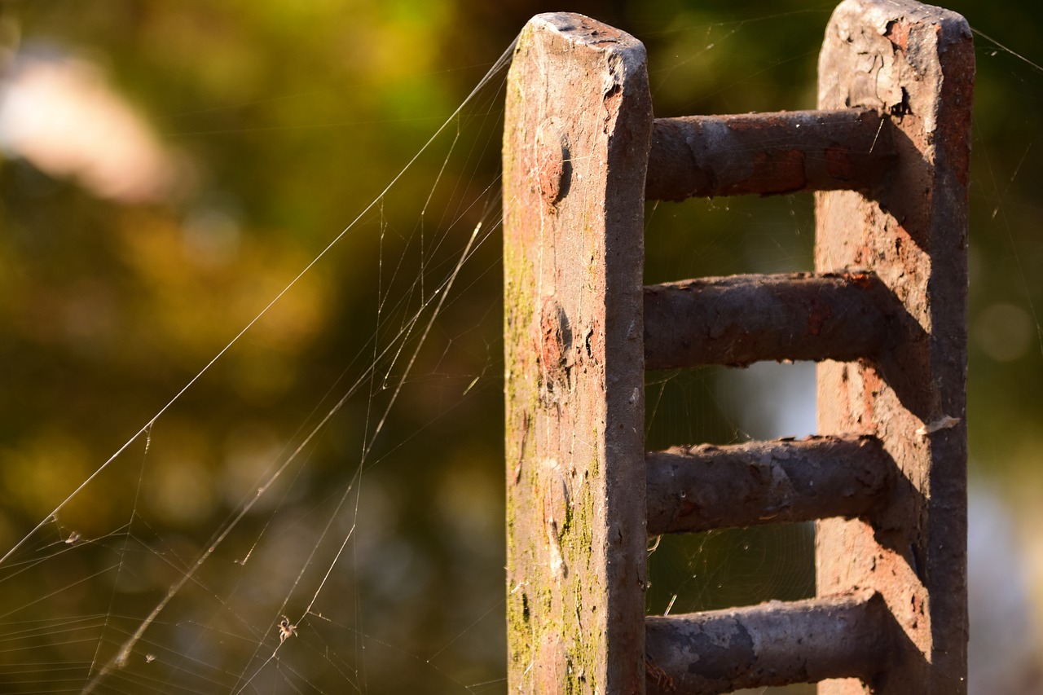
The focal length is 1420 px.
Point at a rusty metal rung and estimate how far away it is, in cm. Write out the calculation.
Pixel: (767, 152)
Endpoints: (649, 160), (891, 146)
Apparent span = √((891 − 649)² + (160 − 146)²) = 242 px
True span ≈ 6.2 cm
Distance from the camera = focal length × true span / apparent span = 1420 × 6.2 / 242 = 36.4 cm
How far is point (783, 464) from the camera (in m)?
0.37
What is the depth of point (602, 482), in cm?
31.5
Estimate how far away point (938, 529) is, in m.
0.36
